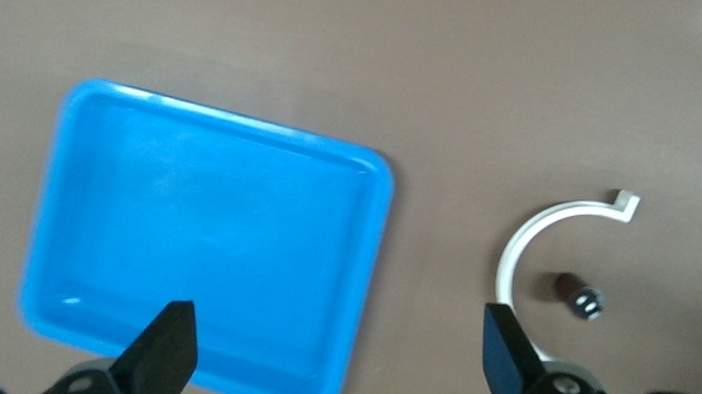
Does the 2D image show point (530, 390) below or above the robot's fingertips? Point (530, 390) appears below the robot's fingertips in the 2D image.
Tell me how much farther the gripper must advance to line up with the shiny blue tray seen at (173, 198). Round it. 0.33 meters forward.
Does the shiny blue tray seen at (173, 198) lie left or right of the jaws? Left, I think.
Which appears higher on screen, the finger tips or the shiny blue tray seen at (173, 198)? In the image, the shiny blue tray seen at (173, 198) appears higher than the finger tips.
